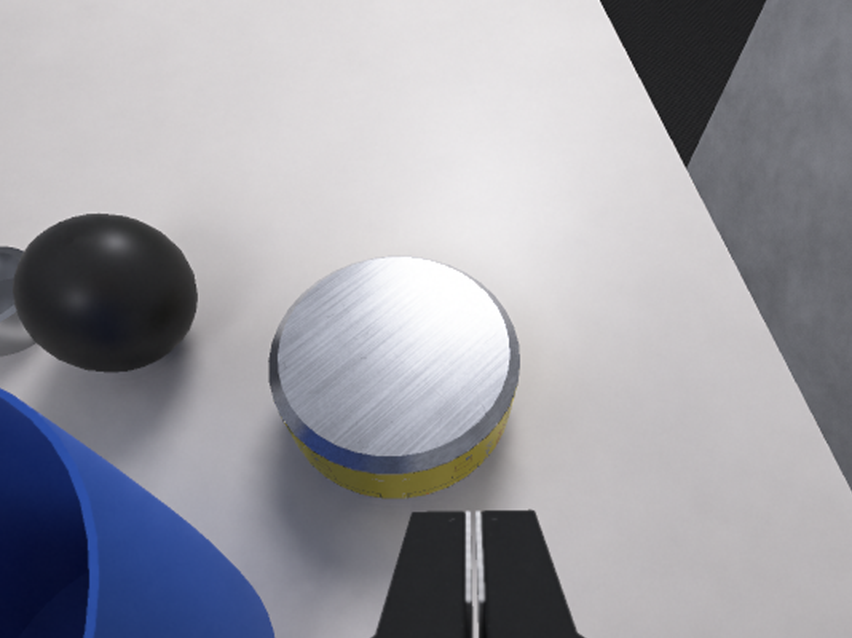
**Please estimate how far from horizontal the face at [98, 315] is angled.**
Around 53 deg

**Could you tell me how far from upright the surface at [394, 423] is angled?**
Around 90 deg

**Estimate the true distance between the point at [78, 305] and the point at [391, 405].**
Around 4 in

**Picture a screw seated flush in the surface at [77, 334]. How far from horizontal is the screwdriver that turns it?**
Around 26 deg

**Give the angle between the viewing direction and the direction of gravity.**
Around 34 deg

